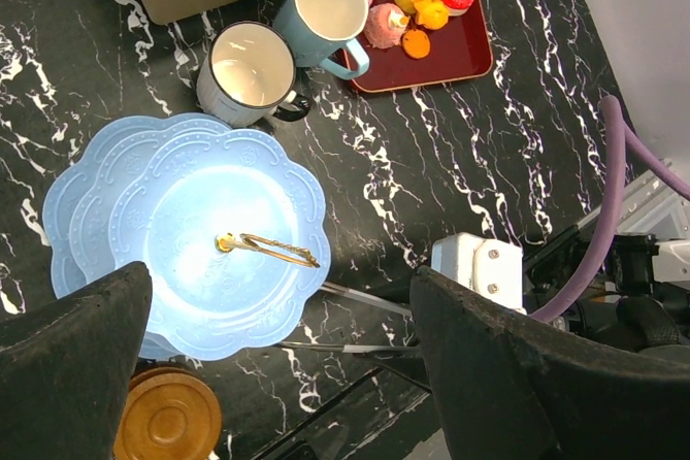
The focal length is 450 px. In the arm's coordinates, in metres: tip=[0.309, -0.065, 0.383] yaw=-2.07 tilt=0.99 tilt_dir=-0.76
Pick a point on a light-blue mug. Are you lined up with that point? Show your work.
Light-blue mug: at (320, 22)
Spot straight below the gripper: (194, 257)
Offset right in the picture: about 0.138 m
Offset up in the picture: about 0.234 m
Picture right, in the arm's axes = (cos(yaw), sin(yaw)) = (cos(-2.07), sin(-2.07)) = (-0.479, -0.878)
Picture up, in the arm's axes = (-sin(yaw), cos(yaw)) = (0.878, -0.479)
Move = offset right * picture right + offset up * picture up = 0.138 * (-0.479, -0.878) + 0.234 * (0.878, -0.479) = (0.139, -0.233) m
Target = tip + move = (0.309, -0.065) + (0.139, -0.233) = (0.448, -0.298) m
Distance to move = sqrt(0.139^2 + (-0.233)^2) = 0.271 m
Lined up (within 0.02 m)? 0.271 >= 0.02, so no
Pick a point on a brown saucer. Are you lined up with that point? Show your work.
Brown saucer: at (170, 421)
Spot straight below the gripper: (194, 257)
Offset right in the picture: about 0.008 m, after correcting for the viewing angle (in raw pixels, the point is left of the landing spot)
Offset up in the picture: about -0.172 m
Picture right, in the arm's axes = (cos(yaw), sin(yaw)) = (cos(-2.07), sin(-2.07)) = (-0.479, -0.878)
Picture up, in the arm's axes = (-sin(yaw), cos(yaw)) = (0.878, -0.479)
Move = offset right * picture right + offset up * picture up = 0.008 * (-0.479, -0.878) + (-0.172) * (0.878, -0.479) = (-0.155, 0.075) m
Target = tip + move = (0.309, -0.065) + (-0.155, 0.075) = (0.154, 0.010) m
Distance to move = sqrt((-0.155)^2 + 0.075^2) = 0.172 m
Lined up (within 0.02 m)? 0.172 >= 0.02, so no
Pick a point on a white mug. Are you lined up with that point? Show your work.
White mug: at (247, 72)
Spot straight below the gripper: (194, 257)
Offset right in the picture: about 0.066 m
Offset up in the picture: about 0.177 m
Picture right, in the arm's axes = (cos(yaw), sin(yaw)) = (cos(-2.07), sin(-2.07)) = (-0.479, -0.878)
Picture up, in the arm's axes = (-sin(yaw), cos(yaw)) = (0.878, -0.479)
Move = offset right * picture right + offset up * picture up = 0.066 * (-0.479, -0.878) + 0.177 * (0.878, -0.479) = (0.124, -0.143) m
Target = tip + move = (0.309, -0.065) + (0.124, -0.143) = (0.433, -0.208) m
Distance to move = sqrt(0.124^2 + (-0.143)^2) = 0.189 m
Lined up (within 0.02 m)? 0.189 >= 0.02, so no
